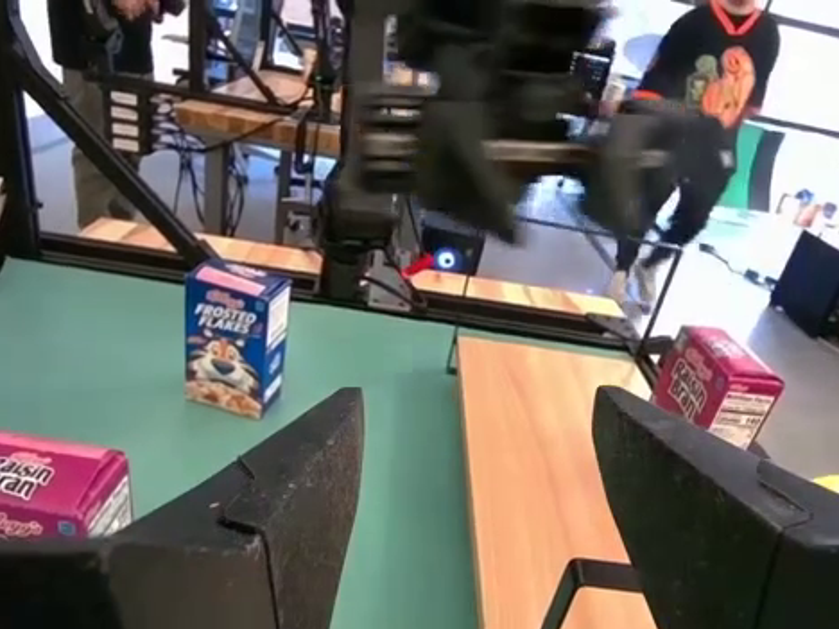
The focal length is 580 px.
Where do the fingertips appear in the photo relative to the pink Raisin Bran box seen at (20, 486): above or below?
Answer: In the photo, the fingertips are above the pink Raisin Bran box seen at (20, 486).
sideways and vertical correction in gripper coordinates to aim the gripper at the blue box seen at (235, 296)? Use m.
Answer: To line the gripper up with the blue box seen at (235, 296) in its own frame, it should move 0.17 m to the left and 0.09 m down.
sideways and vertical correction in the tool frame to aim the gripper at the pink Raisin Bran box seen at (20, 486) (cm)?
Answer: You'd move 20 cm to the left and 11 cm down.
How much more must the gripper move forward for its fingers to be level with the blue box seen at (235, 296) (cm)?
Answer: 34 cm or so.
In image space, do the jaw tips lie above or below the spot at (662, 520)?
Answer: In the picture, the jaw tips are above the spot at (662, 520).
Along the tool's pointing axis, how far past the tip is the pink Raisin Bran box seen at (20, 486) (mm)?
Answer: Approx. 118 mm.
